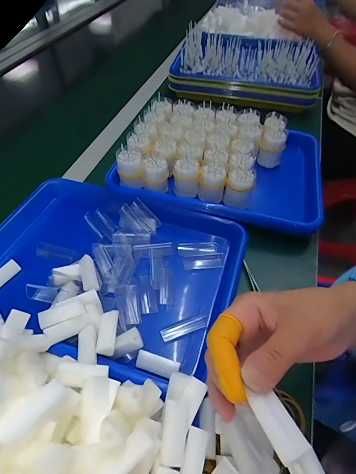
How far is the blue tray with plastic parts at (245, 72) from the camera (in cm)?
72.7
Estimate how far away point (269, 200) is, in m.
0.47
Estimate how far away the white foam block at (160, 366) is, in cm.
31.4
